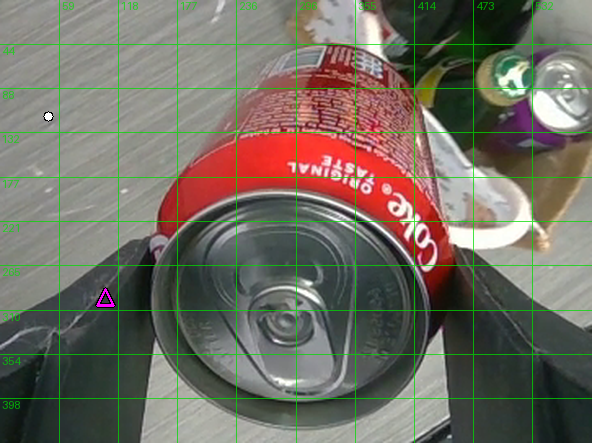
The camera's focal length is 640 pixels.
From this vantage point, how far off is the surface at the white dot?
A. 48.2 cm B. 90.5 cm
A
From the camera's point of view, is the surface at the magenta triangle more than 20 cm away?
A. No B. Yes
A
